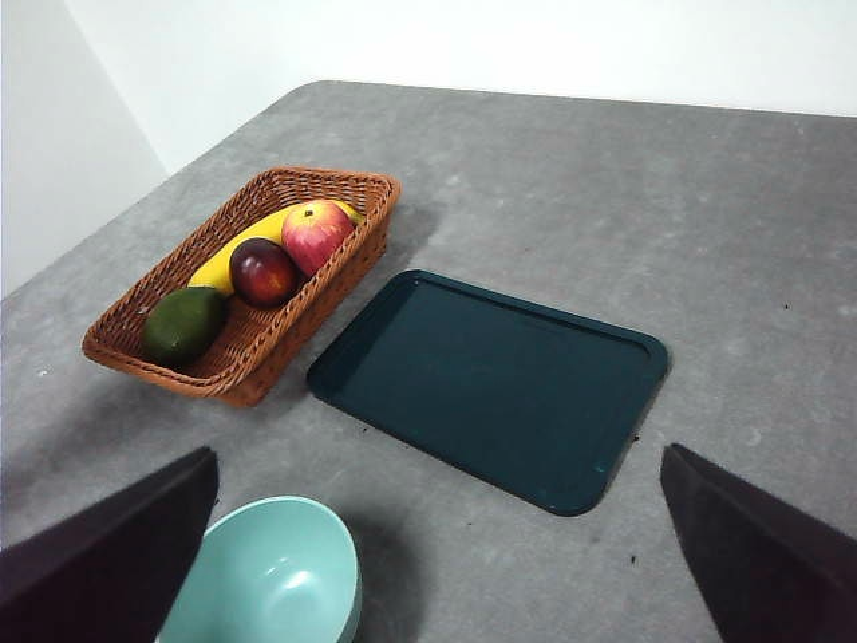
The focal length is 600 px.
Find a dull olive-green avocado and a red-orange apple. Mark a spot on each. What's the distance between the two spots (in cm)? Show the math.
Dull olive-green avocado: pixel (182, 323), depth ≈ 54.6 cm
Red-orange apple: pixel (318, 237), depth ≈ 57.8 cm
Offset across the image ≈ 14.1 cm
Depth offset = 57.8 − 54.6 = 3.2 cm
Distance = √(offset across the image² + depth offset²) = √(14.1² + 3.2²) = 14.5 cm
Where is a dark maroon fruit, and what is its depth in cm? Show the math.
Position in the image: (264, 272)
Edges: (236, 291), (287, 256)
Span in pixels = √((287 − 236)² + (291 − 256)²) = 62 px
Actual span ≈ 5.8 cm
Depth = focal length × actual span ÷ span in pixels = 600 × 5.8 ÷ 62 = 56.1 cm
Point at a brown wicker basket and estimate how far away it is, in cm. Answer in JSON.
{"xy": [351, 188], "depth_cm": 65.5}
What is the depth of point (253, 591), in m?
0.392
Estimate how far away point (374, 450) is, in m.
0.465
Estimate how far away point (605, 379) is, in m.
0.461
